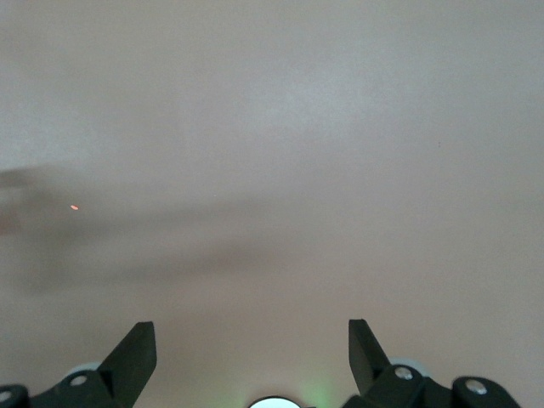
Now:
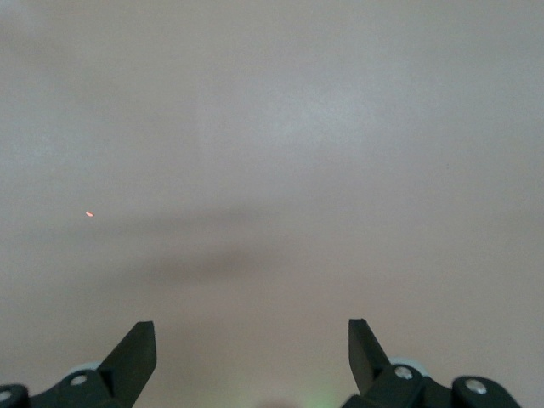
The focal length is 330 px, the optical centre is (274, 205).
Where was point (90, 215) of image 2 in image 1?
[75, 208]
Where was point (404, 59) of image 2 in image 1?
[390, 34]
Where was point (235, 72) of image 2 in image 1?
[215, 55]
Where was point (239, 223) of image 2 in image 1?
[227, 211]
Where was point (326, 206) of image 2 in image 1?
[315, 190]
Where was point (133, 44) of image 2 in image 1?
[107, 29]
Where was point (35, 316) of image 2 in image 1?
[26, 312]
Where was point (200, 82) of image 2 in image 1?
[179, 66]
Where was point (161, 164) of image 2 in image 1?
[145, 153]
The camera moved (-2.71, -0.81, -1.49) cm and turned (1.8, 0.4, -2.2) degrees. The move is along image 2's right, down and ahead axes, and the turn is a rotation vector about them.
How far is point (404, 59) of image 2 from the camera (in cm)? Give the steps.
In image 1: (390, 34)
Lens distortion: small
With the camera's turn undone = (390, 34) rotated by (-1.8, -0.4, 2.2) degrees = (392, 52)
Disparity in x = 392 − 404 = -12 px
Pixels from centre = 392 − 274 = 118 px
Depth = (focal length × move right − pixels from centre × move ahead) ÷ disparity = (330 × (-2.71) − 118 × (-1.49)) ÷ (-12) = (-894.3 − (-175.82)) ÷ (-12) = -718.48 ÷ (-12) = 59.9 cm
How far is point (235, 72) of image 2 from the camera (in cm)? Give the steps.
In image 1: (215, 55)
Lens distortion: small
With the camera's turn undone = (215, 55) rotated by (-1.8, -0.4, 2.2) degrees = (219, 65)
Disparity in x = 219 − 235 = -16 px
Pixels from centre = 219 − 274 = -55 px
Depth = (focal length × move right − pixels from centre × move ahead) ÷ disparity = (330 × (-2.71) − (-55) × (-1.49)) ÷ (-16) = (-894.3 − 81.95) ÷ (-16) = -976.25 ÷ (-16) = 61.0 cm
